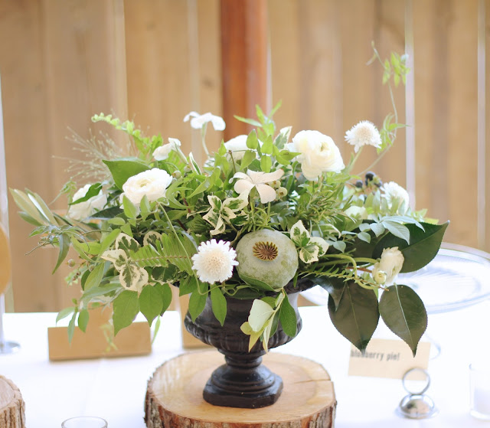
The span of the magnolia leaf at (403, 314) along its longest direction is 95 mm.
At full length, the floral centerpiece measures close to 534 mm.
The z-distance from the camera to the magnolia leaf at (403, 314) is 1142 mm.
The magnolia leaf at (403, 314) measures 54 mm across.
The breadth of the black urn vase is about 154 mm.
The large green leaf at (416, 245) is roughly 58 mm across.
